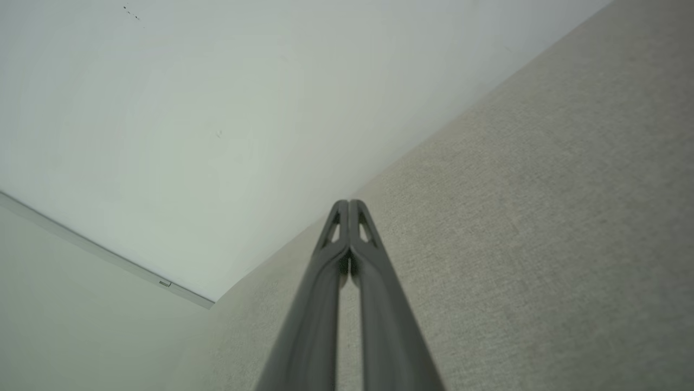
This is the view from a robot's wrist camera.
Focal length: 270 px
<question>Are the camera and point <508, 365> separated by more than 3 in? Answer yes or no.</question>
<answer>Yes</answer>
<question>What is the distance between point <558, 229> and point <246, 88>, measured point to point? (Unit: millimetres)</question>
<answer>Roughly 573 mm.</answer>
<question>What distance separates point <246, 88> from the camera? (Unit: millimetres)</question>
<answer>The depth is 557 mm.</answer>
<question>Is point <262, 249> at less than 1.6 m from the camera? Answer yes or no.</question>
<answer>Yes</answer>
